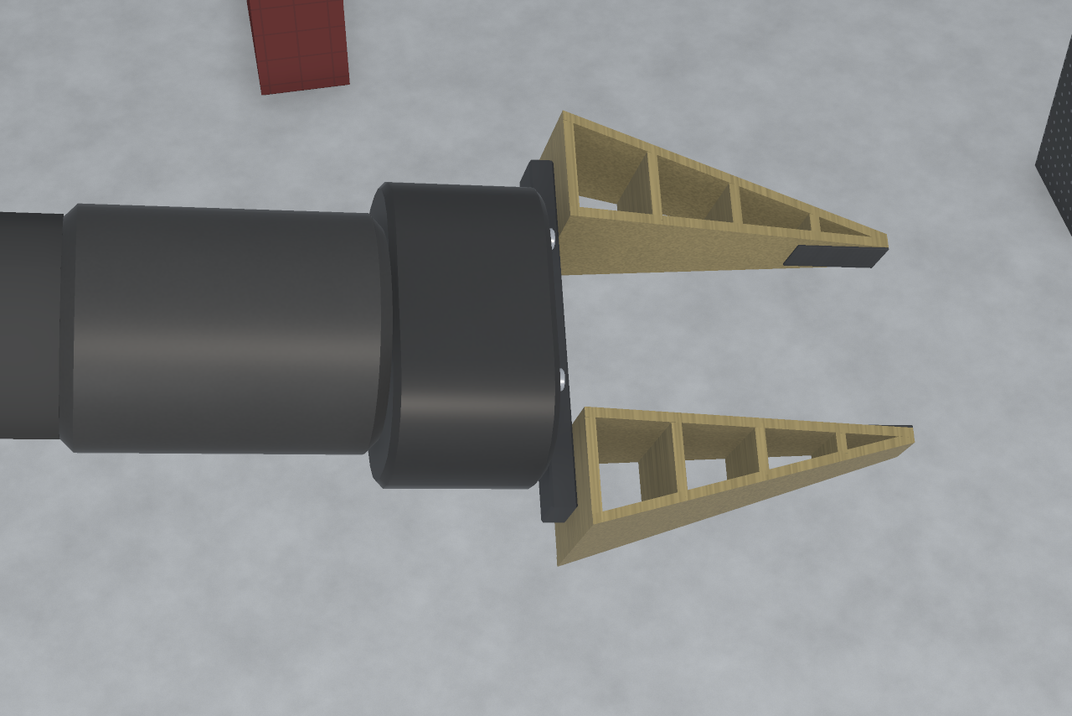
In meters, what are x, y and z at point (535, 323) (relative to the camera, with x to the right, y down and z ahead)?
(0.000, -0.008, 0.431)

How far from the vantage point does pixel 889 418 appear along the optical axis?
6.249 feet

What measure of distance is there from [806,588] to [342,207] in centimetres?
66.0

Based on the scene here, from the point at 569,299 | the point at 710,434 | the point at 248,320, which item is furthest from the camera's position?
the point at 569,299

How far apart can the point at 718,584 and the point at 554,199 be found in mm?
1346

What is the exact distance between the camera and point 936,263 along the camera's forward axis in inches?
80.33

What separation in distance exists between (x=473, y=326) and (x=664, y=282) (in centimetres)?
159.9

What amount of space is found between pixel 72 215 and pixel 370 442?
0.081m

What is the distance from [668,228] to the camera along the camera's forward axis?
45.9 centimetres

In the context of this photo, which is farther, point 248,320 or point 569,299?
point 569,299

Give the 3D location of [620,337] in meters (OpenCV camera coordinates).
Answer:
(0.085, -0.021, 1.969)

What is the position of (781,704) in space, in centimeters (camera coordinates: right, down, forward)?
(21.3, 30.0, 169.7)

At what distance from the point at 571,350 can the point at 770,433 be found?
150.6 centimetres

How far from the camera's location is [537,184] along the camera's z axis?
0.463 m

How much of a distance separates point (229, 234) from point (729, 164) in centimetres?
174.3

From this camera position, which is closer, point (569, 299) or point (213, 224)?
point (213, 224)

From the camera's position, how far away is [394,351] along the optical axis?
0.423m

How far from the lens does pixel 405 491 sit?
1.841 m

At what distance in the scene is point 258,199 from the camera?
6.858 ft

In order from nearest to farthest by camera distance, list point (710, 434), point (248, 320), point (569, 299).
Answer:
point (248, 320) < point (710, 434) < point (569, 299)

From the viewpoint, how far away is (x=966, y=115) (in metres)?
2.189

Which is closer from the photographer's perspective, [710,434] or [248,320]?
[248,320]

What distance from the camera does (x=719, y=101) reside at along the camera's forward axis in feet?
7.218
